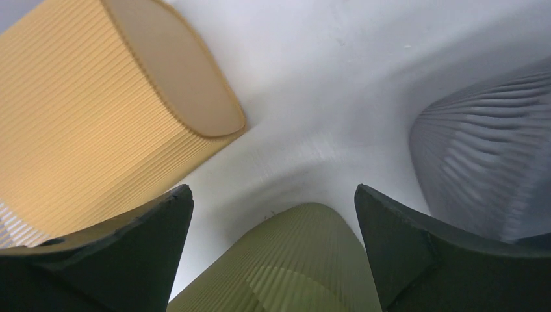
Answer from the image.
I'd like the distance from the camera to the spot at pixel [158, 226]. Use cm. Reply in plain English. 10.5 cm.
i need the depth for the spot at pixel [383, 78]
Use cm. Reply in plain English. Around 36.5 cm.
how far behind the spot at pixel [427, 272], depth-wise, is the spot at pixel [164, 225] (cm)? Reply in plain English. Just about 3.1 cm.
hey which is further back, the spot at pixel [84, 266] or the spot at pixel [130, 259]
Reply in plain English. The spot at pixel [130, 259] is deeper.
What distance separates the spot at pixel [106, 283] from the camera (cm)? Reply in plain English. That's 7.4 cm.
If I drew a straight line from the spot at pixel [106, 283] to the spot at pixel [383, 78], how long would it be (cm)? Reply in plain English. It comes to 37.4 cm.
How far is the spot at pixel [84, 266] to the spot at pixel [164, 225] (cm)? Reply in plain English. Around 4.6 cm, point to point.
